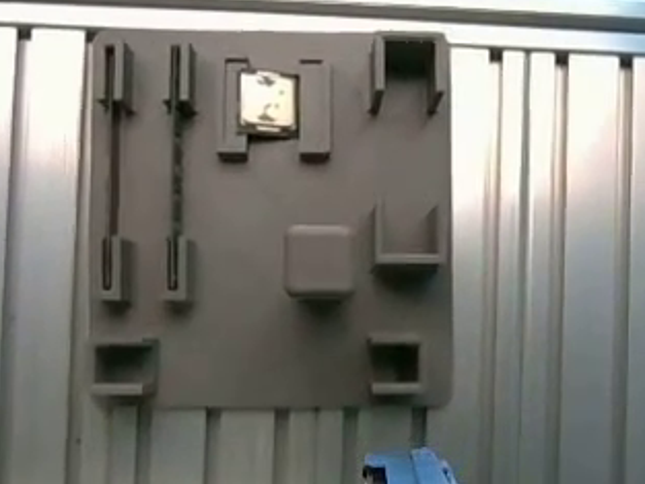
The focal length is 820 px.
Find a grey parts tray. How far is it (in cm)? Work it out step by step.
Pixel: (270, 209)
Edges: (269, 33), (269, 406)
Apparent size = 406 - 33 = 373 px
Physical size ≈ 21.3 cm
Distance from the camera = focal length × physical size / apparent size = 820 × 21.3 / 373 = 46.8 cm
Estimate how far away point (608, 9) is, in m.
0.49
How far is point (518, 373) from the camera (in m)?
0.48
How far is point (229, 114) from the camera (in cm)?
46.0
